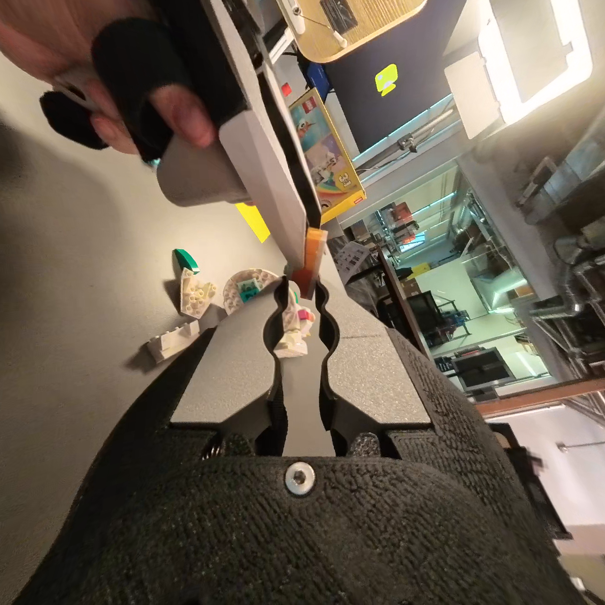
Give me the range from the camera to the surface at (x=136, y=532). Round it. 0.04 m
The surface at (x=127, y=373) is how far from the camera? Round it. 0.14 m
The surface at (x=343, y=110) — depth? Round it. 1.75 m
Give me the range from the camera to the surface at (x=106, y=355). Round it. 0.13 m
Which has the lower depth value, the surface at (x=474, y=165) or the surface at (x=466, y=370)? The surface at (x=466, y=370)
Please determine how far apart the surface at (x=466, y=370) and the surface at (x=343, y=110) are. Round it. 2.02 m
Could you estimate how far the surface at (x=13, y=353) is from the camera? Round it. 0.10 m
